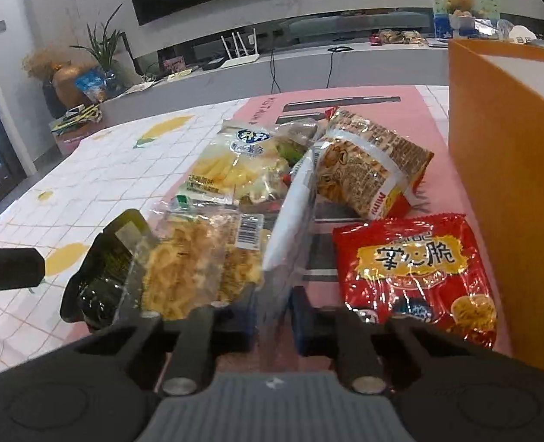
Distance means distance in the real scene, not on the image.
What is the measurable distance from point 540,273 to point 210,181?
0.254 meters

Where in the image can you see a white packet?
(289, 219)

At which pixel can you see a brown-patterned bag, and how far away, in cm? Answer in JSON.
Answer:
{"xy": [366, 167], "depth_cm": 19.9}

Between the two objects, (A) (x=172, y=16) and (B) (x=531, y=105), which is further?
(A) (x=172, y=16)

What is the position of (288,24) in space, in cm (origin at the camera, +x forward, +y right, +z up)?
(146.4, 8.4, 102.1)

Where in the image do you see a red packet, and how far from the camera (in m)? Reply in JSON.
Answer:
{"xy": [414, 271], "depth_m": 0.151}

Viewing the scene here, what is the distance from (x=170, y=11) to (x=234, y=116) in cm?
145.6

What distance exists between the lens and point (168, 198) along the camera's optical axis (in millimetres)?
316

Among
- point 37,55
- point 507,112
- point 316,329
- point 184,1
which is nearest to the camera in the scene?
point 316,329

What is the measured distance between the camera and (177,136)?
1.538 feet

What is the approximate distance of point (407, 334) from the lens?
75 millimetres

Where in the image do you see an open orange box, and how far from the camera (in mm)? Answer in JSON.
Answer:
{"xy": [530, 184], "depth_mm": 115}

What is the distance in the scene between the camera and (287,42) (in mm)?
1518

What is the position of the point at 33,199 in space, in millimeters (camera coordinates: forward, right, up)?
(429, -394, 34)

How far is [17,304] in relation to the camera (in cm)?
23.4

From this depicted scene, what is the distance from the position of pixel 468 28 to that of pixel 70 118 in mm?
2263

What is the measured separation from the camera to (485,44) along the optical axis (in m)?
0.208

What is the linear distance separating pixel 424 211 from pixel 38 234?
0.422m

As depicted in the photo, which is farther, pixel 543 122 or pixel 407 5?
pixel 407 5

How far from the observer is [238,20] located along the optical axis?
58.44 inches

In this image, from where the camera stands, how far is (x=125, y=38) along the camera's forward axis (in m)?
1.649
